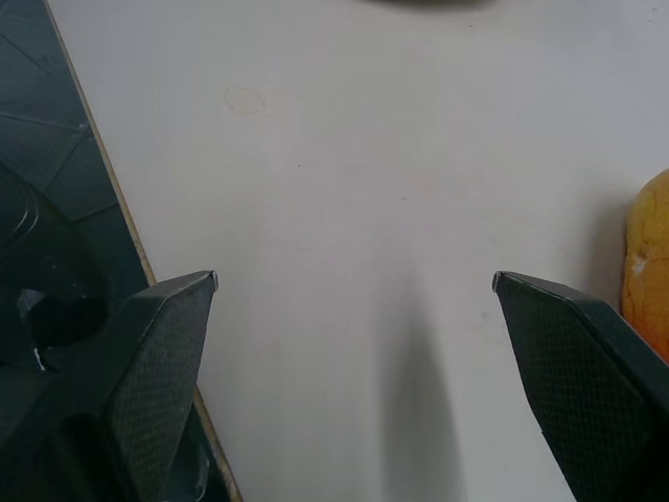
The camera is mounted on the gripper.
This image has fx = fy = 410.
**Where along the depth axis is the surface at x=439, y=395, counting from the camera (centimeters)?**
12.2 cm

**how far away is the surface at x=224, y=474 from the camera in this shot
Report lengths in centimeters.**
10.3 cm

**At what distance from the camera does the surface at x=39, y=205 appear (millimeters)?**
452 mm

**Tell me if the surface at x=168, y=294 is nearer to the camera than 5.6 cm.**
No

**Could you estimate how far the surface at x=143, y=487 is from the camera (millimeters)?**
62 mm

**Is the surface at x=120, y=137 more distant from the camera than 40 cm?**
No

